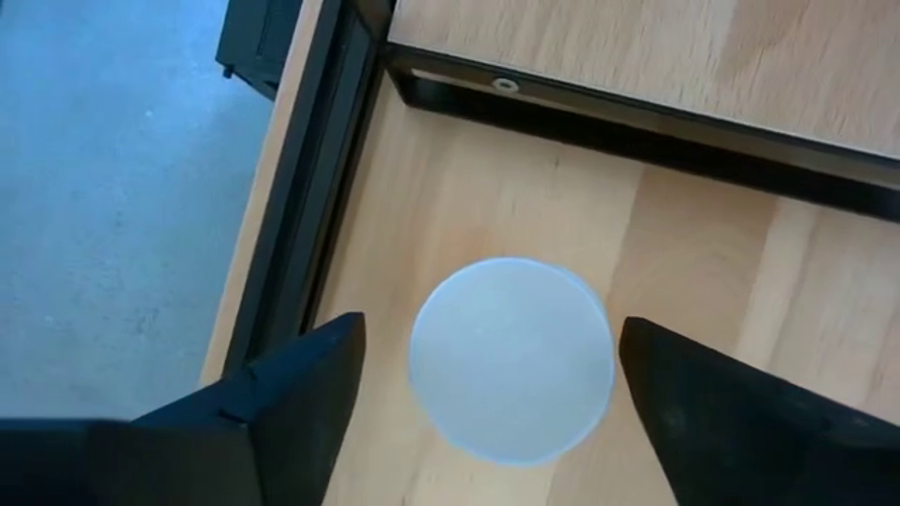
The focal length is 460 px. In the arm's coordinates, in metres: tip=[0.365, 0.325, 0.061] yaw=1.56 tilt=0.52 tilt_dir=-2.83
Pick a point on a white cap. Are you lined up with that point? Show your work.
White cap: at (511, 346)
Going straight down, the gripper lands at: (495, 336)
Gap right in the picture ~ 0.005 m
Gap up in the picture ~ -0.002 m
Picture right, in the arm's axes = (cos(yaw), sin(yaw)) = (cos(1.56), sin(1.56)) = (0.011, 1.000)
Picture up, in the arm's axes = (-sin(yaw), cos(yaw)) = (-1.000, 0.011)
Move = gap right * picture right + gap up * picture up = 0.005 * (0.011, 1.000) + (-0.002) * (-1.000, 0.011) = (0.002, 0.005) m
New position = tip + move = (0.365, 0.325) + (0.002, 0.005) = (0.367, 0.330) m
Distance to move = sqrt(0.002**2 + 0.005**2) = 0.005 m
Lined up (within 0.02 m)? 0.005 < 0.02, so yes
